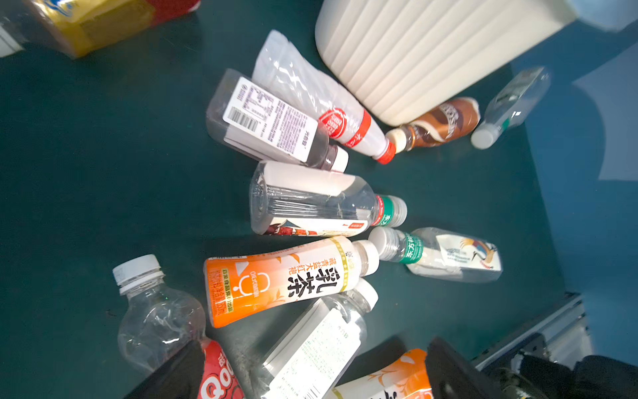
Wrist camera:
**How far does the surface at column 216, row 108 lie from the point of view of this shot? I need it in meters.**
Around 0.215 m.

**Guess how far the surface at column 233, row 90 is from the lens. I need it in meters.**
It's roughly 0.222 m from the lens.

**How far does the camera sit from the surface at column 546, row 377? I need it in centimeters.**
34.9 cm, roughly.

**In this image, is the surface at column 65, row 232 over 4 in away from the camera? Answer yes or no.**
Yes.

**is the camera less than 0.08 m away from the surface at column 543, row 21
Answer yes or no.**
No.

